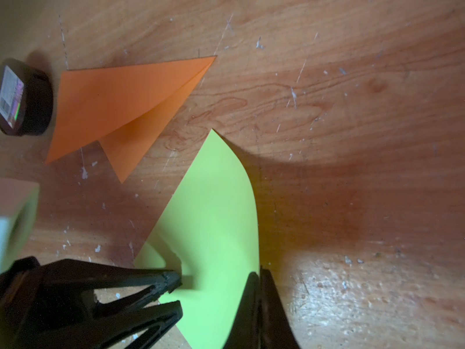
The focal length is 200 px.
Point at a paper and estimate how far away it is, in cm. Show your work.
Location: (118, 106)
Edges: (126, 66), (136, 165)
Apparent span = √((136 - 126)² + (165 - 66)²) = 100 px
Real span ≈ 8.9 cm
Depth = focal length · real span / apparent span = 200 · 8.9 / 100 = 17.8 cm
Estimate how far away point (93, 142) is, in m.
0.21
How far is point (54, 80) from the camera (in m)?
0.23
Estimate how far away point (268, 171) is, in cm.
13.5
